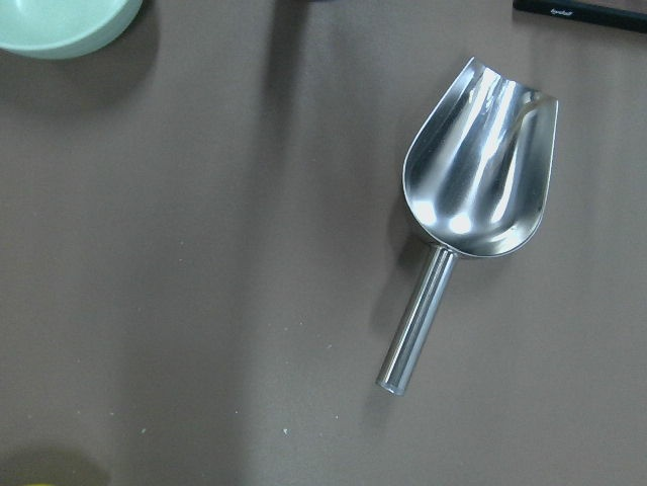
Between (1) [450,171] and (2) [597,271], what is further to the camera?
(2) [597,271]

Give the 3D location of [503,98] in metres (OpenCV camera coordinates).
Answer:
(0.127, -0.101, 0.331)

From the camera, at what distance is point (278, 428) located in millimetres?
326

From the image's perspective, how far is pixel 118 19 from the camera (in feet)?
0.93

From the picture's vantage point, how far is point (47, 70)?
0.33 meters

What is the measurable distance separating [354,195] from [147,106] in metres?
0.16

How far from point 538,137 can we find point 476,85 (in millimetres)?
55

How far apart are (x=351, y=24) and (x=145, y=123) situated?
16.4 cm

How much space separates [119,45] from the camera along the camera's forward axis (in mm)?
331

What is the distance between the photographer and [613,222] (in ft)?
1.13

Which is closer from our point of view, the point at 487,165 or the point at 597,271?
the point at 487,165

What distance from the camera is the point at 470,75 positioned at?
32.1 centimetres

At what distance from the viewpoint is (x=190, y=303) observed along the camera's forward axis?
32.6cm

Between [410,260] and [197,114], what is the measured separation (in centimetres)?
18.4

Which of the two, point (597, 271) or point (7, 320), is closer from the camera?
point (7, 320)

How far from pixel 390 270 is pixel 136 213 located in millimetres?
183

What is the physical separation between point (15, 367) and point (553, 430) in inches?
14.92

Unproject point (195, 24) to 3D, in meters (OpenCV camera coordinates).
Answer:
(-0.092, -0.155, 0.334)

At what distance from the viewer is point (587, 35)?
1.149 ft

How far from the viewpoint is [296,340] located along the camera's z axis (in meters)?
0.33

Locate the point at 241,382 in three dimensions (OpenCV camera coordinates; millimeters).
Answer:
(-58, 98, 325)
